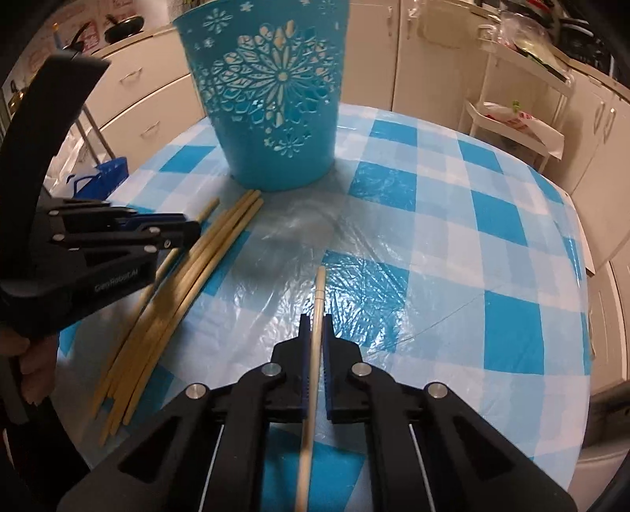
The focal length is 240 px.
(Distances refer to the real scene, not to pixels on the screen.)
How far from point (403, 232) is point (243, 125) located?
0.14 m

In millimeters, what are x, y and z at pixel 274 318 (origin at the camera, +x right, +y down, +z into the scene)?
(-24, 31, 134)

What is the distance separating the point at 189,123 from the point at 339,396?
1.59 meters

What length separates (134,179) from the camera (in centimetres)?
22.9

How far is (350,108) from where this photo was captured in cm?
29.6

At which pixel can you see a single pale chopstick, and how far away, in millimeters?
(317, 299), 135 millimeters

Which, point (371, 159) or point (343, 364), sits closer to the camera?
point (343, 364)

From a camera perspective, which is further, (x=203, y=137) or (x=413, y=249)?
(x=203, y=137)

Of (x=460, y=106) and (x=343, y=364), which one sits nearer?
(x=343, y=364)

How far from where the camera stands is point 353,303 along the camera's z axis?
0.14 meters

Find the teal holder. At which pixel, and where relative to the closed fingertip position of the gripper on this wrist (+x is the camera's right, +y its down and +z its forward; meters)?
(272, 102), offset (-0.029, -0.137, -0.004)

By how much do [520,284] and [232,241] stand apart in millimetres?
218

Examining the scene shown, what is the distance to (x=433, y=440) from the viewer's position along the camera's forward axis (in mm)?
50

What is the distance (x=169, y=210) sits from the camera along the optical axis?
19.1cm

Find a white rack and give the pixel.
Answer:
[510, 129]

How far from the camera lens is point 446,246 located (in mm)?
157

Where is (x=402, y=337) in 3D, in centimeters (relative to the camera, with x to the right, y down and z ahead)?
(4.7, 4.1, 12.3)

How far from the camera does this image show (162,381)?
4.34 inches

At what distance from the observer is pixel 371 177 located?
0.20 m

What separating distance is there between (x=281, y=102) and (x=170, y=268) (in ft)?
0.45
